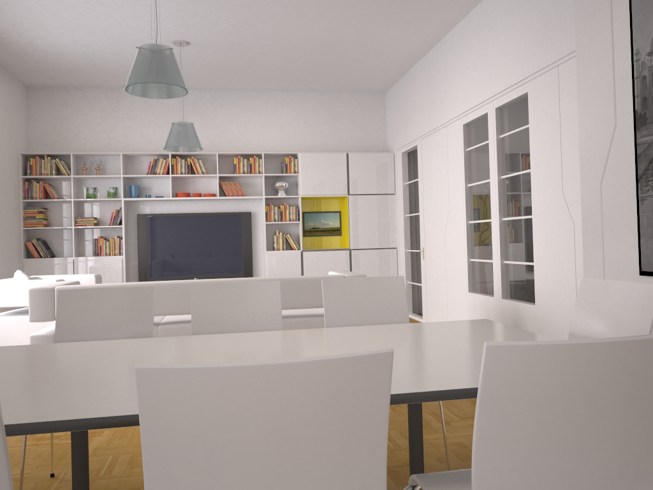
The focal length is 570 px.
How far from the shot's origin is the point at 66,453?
313 centimetres

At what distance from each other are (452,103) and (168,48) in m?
3.56

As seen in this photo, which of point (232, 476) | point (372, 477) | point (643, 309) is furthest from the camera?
point (643, 309)

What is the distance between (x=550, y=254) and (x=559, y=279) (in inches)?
9.2

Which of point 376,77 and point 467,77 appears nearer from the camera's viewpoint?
point 467,77

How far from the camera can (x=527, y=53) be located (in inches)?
192

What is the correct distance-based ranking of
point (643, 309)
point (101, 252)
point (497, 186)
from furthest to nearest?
1. point (101, 252)
2. point (497, 186)
3. point (643, 309)

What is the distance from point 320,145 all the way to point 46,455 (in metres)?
6.53

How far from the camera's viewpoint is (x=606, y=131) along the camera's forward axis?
3644 millimetres

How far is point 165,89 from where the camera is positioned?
4.27m

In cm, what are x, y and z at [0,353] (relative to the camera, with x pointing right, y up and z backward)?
(-131, -48, -227)

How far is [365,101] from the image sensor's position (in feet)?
29.7

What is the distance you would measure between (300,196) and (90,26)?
11.9 ft

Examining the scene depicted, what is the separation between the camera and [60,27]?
6.03 meters

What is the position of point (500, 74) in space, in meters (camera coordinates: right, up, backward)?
(1.65, 1.50, -5.34)

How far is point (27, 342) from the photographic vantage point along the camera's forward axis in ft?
18.0

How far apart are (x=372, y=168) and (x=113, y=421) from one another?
7.52 meters

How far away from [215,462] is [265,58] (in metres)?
6.77

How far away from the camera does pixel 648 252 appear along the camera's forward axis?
328cm

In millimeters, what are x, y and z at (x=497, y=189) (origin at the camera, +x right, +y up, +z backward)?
(1653, 424, -5458)

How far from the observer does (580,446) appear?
119cm

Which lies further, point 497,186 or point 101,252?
point 101,252

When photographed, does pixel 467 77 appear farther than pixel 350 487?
Yes
